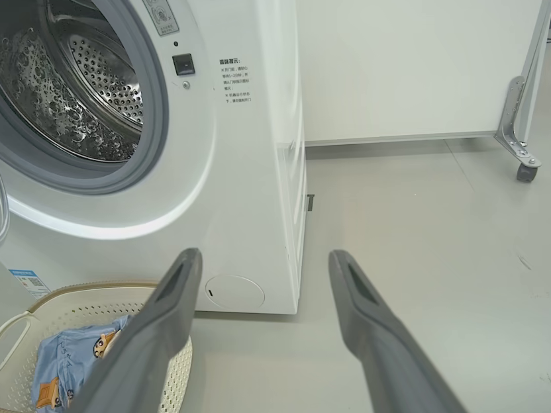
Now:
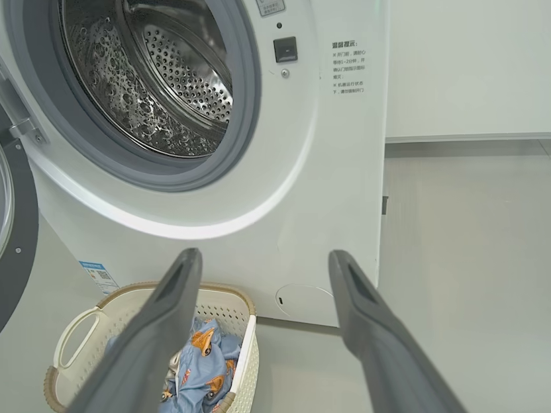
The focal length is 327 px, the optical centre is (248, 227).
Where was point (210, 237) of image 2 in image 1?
[134, 236]
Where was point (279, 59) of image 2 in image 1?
[179, 73]
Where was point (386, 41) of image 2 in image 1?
[263, 59]
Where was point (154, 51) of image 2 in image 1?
[81, 60]
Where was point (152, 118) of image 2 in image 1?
[81, 125]
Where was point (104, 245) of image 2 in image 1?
[34, 251]
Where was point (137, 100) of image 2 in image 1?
[65, 108]
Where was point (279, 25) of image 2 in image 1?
[175, 43]
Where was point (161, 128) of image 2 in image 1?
[90, 135]
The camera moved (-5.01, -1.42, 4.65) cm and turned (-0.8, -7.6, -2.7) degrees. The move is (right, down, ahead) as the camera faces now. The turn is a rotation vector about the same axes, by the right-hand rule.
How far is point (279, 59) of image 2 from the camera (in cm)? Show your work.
Same point in image 1: (179, 73)
Lens distortion: small
Corrected for the turn = (179, 73) rotated by (0.8, 7.6, 2.7) degrees = (230, 68)
Shift in x = 230 - 279 = -49 px
Pixels from centre = 230 - 248 = -18 px
Depth = (focal length * move right - pixels from centre * move ahead) / shift = (327 * (-5.01) - (-18) * 4.65) / (-49) = (-1638.27 - (-83.7)) / (-49) = -1554.57 / (-49) = 31.7 cm
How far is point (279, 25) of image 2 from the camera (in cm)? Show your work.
Same point in image 1: (175, 43)
Lens distortion: small
Corrected for the turn = (175, 43) rotated by (0.8, 7.6, 2.7) degrees = (228, 38)
Shift in x = 228 - 279 = -51 px
Pixels from centre = 228 - 248 = -20 px
Depth = (focal length * move right - pixels from centre * move ahead) / shift = (327 * (-5.01) - (-20) * 4.65) / (-51) = (-1638.27 - (-93)) / (-51) = -1545.27 / (-51) = 30.3 cm
